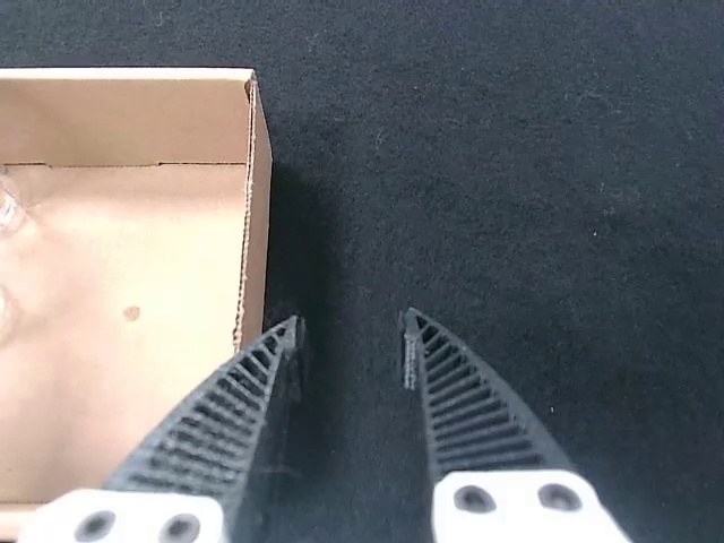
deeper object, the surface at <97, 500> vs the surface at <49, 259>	The surface at <49, 259>.
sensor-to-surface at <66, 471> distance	179 mm.
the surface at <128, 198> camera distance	225 mm.
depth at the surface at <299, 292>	209 mm.
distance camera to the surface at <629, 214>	223 mm.
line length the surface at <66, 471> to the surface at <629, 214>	243 mm.
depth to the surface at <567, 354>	197 mm.
